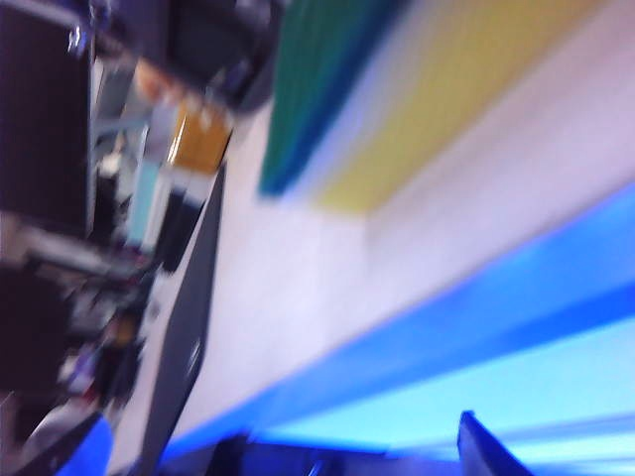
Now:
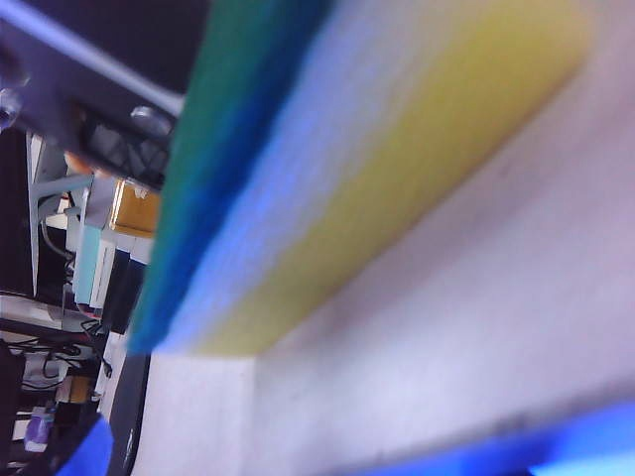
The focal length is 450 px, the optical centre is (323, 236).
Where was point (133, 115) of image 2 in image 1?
[237, 6]
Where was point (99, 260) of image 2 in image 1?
[155, 196]
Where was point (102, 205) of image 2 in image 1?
[160, 142]
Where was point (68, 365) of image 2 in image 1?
[116, 305]
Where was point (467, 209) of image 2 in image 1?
out of view
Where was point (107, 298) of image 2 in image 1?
[160, 236]
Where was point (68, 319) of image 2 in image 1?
[117, 262]
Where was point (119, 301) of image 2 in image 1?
[171, 240]
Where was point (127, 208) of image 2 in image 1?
[187, 143]
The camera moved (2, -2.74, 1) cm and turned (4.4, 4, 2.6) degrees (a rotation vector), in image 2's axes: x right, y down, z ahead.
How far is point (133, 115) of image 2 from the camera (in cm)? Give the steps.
Same point in image 1: (237, 6)
Lens distortion: small
Corrected for the turn = (237, 6) rotated by (-4.4, -4, -2.6) degrees = (198, 49)
Disparity in y = 49 - 115 = -66 px
Pixels from centre = 49 - 236 = -187 px
Depth = (focal length * move down - pixels from centre * move ahead) / disparity = (450 * (-2.74) - (-187) * 1) / (-66) = (-1233 - (-187)) / (-66) = -1046 / (-66) = 15.8 cm
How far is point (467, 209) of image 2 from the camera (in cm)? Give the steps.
Same point in image 1: out of view, so can't triangulate
Depth ~ 5.6 cm
